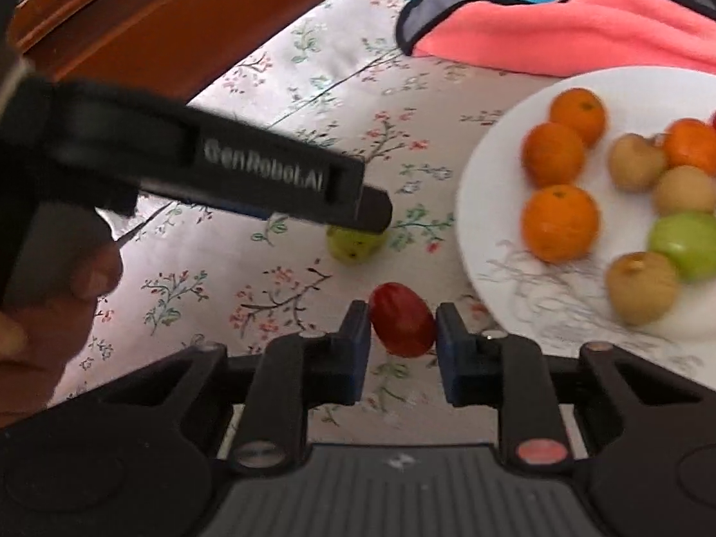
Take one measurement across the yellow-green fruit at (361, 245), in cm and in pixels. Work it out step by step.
Real size ~ 2.6 cm
Edge pixels: (326, 243), (381, 247)
Size in the image = sqrt((381 - 326)**2 + (247 - 243)**2) = 55 px
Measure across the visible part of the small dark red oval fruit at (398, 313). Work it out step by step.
Real size ~ 2.3 cm
Edge pixels: (381, 284), (422, 355)
Size in the image = sqrt((422 - 381)**2 + (355 - 284)**2) = 82 px
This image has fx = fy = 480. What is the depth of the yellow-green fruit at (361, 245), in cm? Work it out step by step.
Distance = focal length * real size / size in the image = 480 * 2.6 / 55 = 22.7 cm
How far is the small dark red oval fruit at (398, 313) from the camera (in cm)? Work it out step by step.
Distance = focal length * real size / size in the image = 480 * 2.3 / 82 = 13.5 cm
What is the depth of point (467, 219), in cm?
21.7
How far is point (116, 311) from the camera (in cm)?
25.9
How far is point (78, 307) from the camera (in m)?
0.12
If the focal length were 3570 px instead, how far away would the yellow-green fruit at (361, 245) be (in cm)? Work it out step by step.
Distance = focal length * real size / size in the image = 3570 * 2.6 / 55 = 168.8 cm
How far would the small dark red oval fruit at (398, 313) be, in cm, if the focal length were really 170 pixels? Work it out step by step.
Distance = focal length * real size / size in the image = 170 * 2.3 / 82 = 4.8 cm
